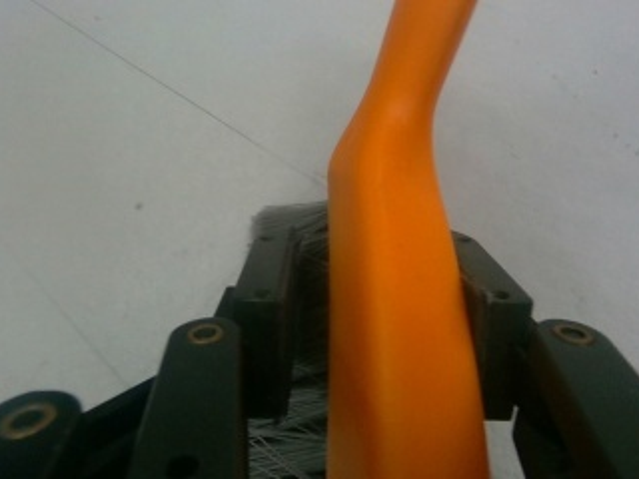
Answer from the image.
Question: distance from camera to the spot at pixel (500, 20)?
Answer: 17.6 centimetres

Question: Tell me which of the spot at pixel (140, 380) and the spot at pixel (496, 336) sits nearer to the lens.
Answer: the spot at pixel (496, 336)

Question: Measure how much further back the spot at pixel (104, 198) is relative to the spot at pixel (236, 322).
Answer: 9.7 centimetres

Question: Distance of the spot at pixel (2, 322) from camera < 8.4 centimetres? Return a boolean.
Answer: false

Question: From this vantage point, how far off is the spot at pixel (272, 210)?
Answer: 15.5 centimetres

